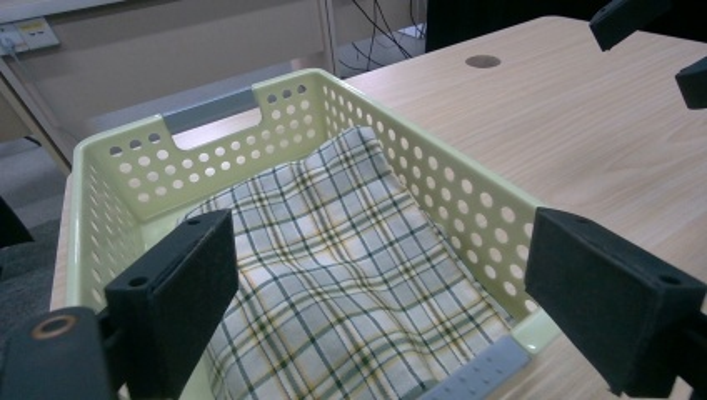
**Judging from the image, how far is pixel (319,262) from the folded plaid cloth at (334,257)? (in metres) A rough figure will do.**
About 0.01 m.

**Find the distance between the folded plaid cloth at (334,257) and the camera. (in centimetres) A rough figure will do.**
About 23 cm.

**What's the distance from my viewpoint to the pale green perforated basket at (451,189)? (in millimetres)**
About 225 mm.

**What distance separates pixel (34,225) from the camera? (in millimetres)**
About 1429 mm.

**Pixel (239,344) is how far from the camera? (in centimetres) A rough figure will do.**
About 18 cm.

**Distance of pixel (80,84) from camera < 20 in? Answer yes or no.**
No.

